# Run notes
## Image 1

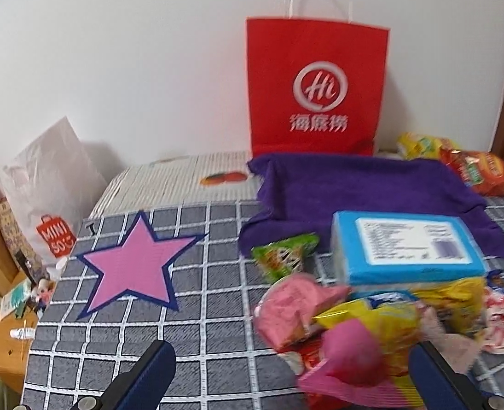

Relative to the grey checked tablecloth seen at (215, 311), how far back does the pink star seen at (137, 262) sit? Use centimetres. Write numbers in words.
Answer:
seven centimetres
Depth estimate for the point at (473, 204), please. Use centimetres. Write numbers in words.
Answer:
thirty-four centimetres
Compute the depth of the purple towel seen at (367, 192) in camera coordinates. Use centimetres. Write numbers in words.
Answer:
forty-two centimetres
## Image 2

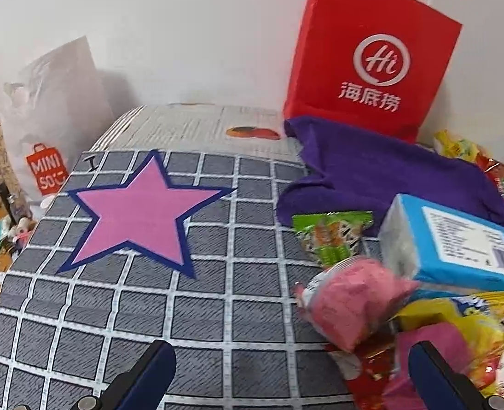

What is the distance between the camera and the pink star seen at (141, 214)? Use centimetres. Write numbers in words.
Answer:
twenty-six centimetres
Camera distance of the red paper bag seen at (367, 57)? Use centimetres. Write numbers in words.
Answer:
thirty-five centimetres
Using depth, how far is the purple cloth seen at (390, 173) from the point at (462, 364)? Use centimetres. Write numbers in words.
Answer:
thirty-two centimetres
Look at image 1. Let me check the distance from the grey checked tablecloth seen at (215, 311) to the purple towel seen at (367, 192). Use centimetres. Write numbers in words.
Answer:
thirty centimetres
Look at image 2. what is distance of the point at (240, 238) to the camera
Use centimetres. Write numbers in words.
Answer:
twenty-five centimetres
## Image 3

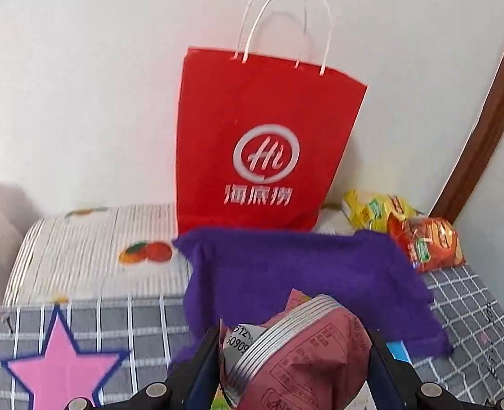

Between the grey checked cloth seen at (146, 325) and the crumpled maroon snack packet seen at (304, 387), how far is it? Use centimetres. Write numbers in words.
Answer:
twenty-eight centimetres
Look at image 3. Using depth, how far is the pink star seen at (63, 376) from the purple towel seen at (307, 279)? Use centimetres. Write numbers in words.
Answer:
thirty-five centimetres
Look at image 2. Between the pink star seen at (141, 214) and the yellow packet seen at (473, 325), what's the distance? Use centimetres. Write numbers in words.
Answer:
twenty-eight centimetres
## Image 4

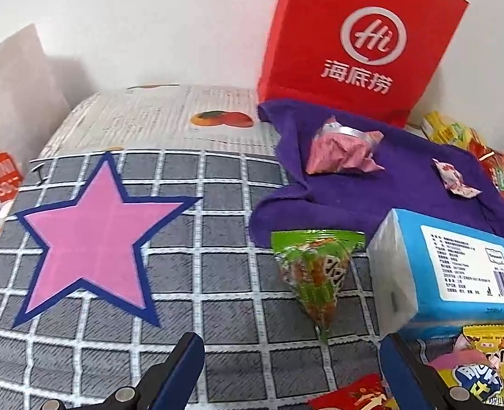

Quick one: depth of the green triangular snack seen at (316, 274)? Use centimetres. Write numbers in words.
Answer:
sixteen centimetres
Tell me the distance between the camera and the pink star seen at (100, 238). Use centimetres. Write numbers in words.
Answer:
twenty-one centimetres
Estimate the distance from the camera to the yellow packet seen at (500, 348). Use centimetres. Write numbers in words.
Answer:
thirteen centimetres
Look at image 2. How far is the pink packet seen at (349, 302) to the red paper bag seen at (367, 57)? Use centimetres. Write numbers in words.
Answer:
thirty-five centimetres
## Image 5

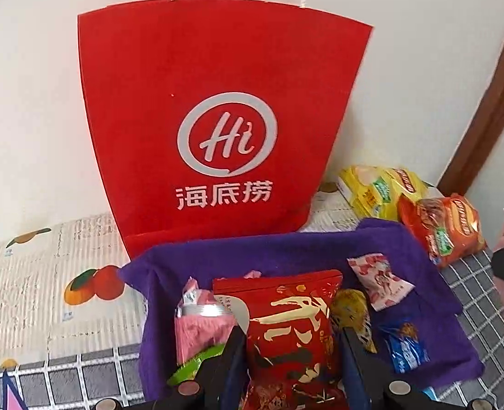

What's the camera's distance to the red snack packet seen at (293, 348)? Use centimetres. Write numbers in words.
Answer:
nine centimetres
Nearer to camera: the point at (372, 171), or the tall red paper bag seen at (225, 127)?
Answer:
the tall red paper bag seen at (225, 127)
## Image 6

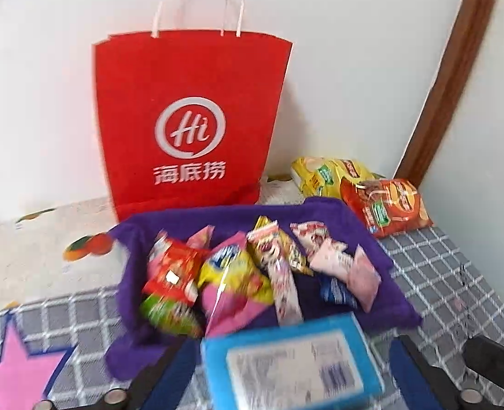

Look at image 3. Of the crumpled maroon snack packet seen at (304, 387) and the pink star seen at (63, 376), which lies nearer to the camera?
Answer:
the crumpled maroon snack packet
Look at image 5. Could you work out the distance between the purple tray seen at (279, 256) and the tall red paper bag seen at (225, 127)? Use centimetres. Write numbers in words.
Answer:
sixteen centimetres
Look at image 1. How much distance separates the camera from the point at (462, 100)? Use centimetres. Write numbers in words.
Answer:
fifty-four centimetres
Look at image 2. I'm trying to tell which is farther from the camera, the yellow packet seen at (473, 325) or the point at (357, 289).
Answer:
the point at (357, 289)
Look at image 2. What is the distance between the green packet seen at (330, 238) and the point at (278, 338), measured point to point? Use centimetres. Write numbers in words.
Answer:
eight centimetres
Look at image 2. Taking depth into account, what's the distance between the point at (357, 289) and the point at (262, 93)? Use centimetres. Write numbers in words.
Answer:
forty-four centimetres
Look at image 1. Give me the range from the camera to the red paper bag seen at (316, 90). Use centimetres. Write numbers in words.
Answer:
forty-two centimetres
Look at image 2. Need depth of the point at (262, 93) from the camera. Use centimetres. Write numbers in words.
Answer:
fifty-one centimetres
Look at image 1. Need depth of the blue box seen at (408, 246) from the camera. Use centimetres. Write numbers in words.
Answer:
twenty-three centimetres
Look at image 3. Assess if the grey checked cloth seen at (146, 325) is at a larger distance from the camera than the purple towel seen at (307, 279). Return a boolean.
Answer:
false
